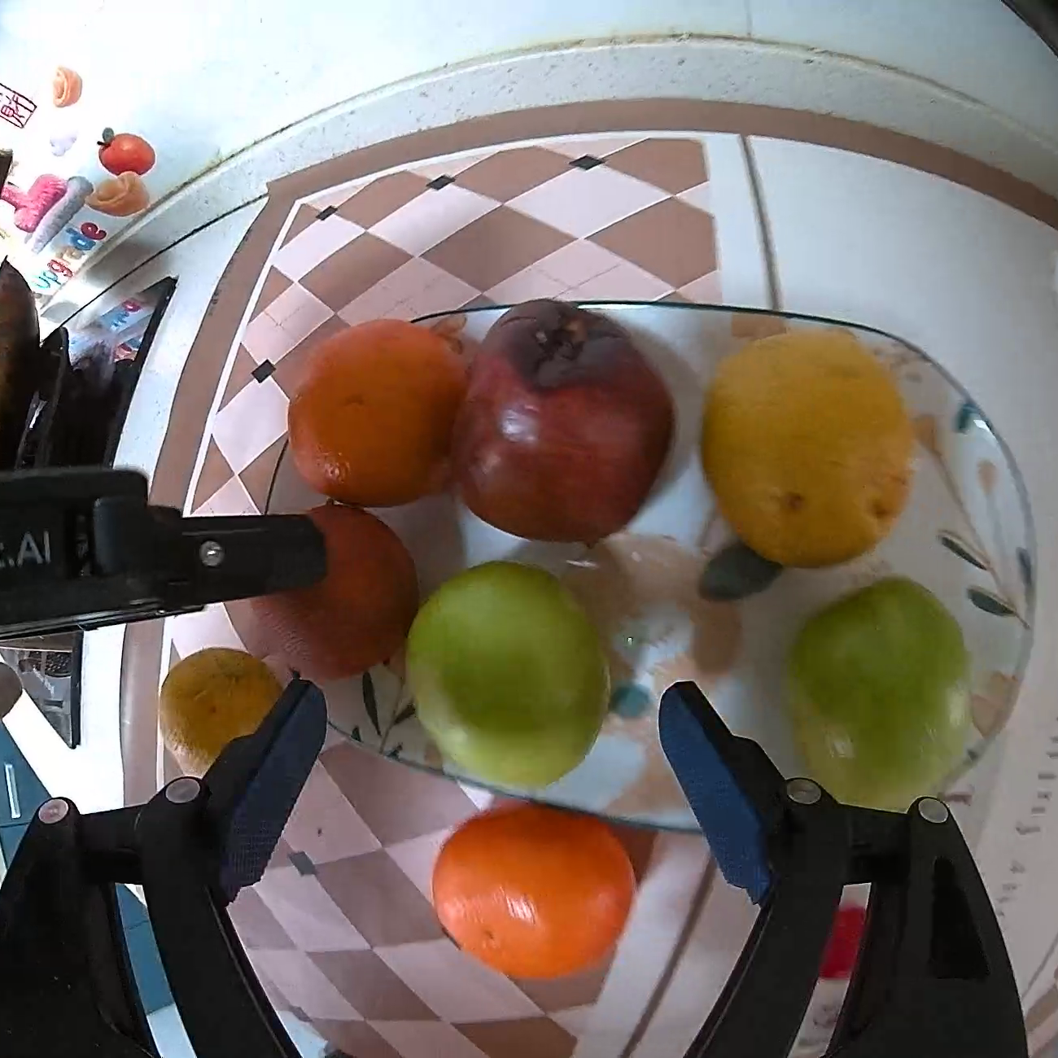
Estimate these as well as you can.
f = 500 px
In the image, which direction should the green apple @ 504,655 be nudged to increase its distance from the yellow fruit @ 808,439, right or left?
Left.
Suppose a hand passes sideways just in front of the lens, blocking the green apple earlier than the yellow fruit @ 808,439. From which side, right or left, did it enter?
Left.
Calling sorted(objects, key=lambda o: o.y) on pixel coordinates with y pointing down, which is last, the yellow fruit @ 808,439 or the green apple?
The green apple.
